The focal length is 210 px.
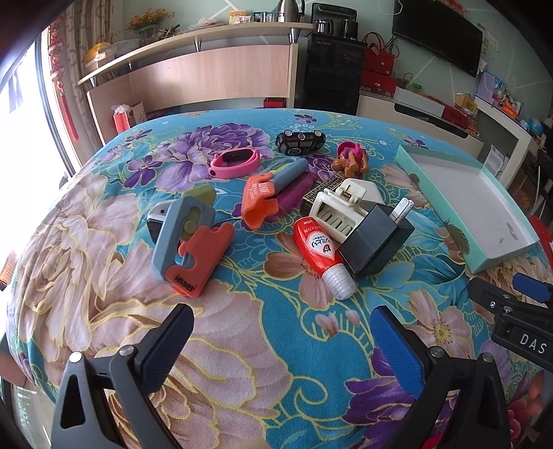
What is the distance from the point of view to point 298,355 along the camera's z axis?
0.417 ft

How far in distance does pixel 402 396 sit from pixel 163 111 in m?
1.842

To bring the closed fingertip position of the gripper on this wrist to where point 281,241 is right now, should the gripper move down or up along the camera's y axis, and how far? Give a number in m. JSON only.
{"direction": "up", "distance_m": 0.036}

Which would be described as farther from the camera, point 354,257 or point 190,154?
point 190,154

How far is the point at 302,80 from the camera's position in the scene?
3.789ft

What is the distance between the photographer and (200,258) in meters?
0.150

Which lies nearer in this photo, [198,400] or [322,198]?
[198,400]

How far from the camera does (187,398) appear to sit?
0.103m

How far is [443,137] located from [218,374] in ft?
6.201

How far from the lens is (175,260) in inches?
5.47

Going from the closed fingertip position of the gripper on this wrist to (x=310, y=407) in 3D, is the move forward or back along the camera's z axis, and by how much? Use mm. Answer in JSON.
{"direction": "back", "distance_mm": 26}

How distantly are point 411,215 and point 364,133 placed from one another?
0.724 ft

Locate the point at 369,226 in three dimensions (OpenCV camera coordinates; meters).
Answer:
(0.064, -0.012, 0.143)

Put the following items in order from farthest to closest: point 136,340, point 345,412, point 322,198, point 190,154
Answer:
point 190,154 → point 322,198 → point 136,340 → point 345,412

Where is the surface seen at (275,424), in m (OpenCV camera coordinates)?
(-0.003, 0.113, 0.097)

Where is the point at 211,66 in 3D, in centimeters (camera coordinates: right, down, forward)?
(-45.6, -116.7, 98.1)

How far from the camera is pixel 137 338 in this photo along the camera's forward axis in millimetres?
125

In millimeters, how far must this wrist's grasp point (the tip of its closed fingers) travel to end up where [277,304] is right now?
21

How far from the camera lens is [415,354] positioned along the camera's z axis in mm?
62

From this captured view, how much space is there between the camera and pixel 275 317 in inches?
5.65

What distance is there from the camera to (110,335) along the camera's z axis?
12.3cm

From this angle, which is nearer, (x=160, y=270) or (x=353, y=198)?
(x=160, y=270)

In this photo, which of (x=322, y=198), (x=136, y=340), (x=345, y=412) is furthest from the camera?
(x=322, y=198)

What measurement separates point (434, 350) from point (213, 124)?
0.449 metres

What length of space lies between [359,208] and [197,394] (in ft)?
0.622

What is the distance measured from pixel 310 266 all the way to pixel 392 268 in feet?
0.251

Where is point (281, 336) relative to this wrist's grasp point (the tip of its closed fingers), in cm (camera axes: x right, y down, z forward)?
(0.1, 2.9, 0.5)
